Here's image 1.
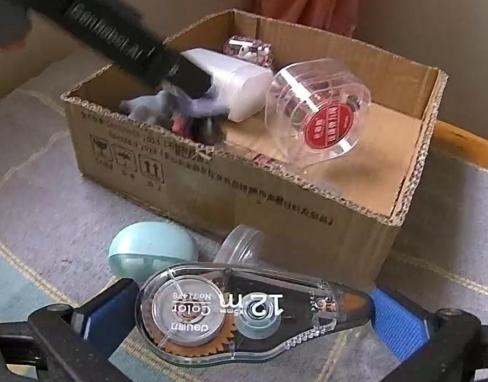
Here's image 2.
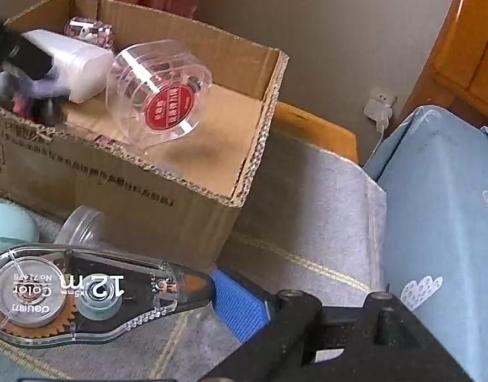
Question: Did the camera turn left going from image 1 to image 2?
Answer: no

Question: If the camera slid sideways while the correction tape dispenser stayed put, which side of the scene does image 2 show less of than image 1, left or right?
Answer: left

